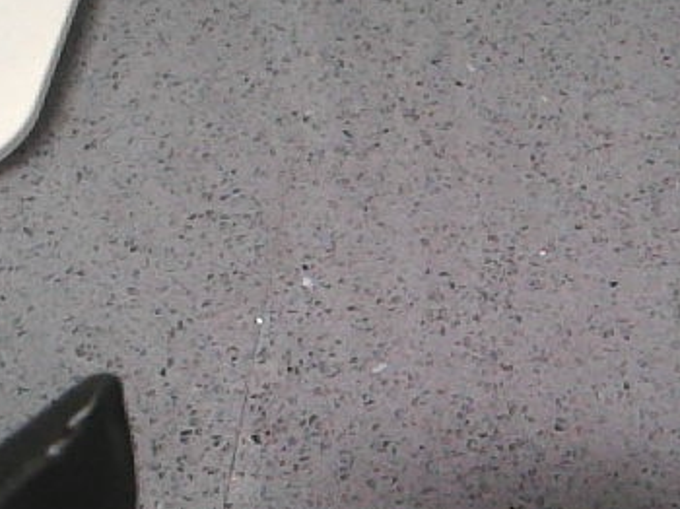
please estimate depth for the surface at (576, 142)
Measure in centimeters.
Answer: 35.4
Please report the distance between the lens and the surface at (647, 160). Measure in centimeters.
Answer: 35.0
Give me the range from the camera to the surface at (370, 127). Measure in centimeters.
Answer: 36.1
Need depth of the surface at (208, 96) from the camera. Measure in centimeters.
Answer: 37.1
